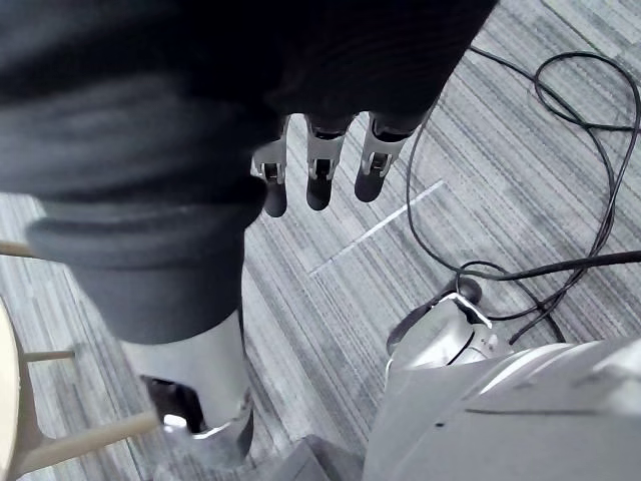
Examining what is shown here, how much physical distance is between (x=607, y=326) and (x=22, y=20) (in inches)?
25.88

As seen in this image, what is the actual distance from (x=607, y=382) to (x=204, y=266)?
14.7 cm

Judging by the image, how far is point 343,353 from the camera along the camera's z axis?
591 mm

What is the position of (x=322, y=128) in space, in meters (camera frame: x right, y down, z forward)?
(0.005, -0.057, 0.140)

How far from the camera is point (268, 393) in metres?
0.636

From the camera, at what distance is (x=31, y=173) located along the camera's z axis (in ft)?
0.146

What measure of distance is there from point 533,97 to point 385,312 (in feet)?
1.495

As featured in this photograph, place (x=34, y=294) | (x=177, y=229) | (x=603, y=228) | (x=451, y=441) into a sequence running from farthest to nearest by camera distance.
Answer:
(x=34, y=294) → (x=603, y=228) → (x=451, y=441) → (x=177, y=229)

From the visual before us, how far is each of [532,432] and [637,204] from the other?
0.567m

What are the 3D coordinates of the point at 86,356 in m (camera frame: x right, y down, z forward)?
(-0.625, 0.293, 0.844)

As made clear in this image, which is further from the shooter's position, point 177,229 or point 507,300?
point 507,300

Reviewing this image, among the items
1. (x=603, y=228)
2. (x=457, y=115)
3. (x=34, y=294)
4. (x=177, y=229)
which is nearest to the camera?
(x=177, y=229)

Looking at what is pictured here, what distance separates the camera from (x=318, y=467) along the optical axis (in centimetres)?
56.4

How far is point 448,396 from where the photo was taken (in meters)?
0.184

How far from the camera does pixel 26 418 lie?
12.98 inches

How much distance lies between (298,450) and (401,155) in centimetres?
59.8

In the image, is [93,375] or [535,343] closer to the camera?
[535,343]

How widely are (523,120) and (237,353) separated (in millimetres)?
646

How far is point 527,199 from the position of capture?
1.700 feet

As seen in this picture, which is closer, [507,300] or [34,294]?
[507,300]

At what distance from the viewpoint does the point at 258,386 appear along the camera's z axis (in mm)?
646

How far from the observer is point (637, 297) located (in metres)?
0.446

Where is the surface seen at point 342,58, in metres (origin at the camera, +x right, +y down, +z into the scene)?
(0.006, -0.040, 0.063)
